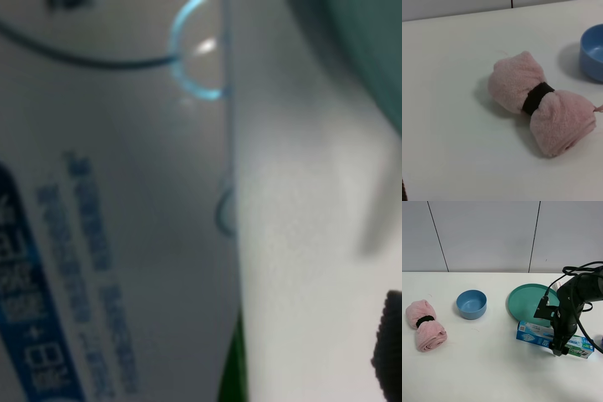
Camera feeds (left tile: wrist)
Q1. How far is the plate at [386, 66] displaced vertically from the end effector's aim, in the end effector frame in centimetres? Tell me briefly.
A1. About 5.7 centimetres up.

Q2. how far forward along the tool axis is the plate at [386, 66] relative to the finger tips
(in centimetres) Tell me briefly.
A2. Roughly 1.7 centimetres.

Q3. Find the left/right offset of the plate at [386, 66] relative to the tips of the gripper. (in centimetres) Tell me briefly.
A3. Looks like 4.8 centimetres right.

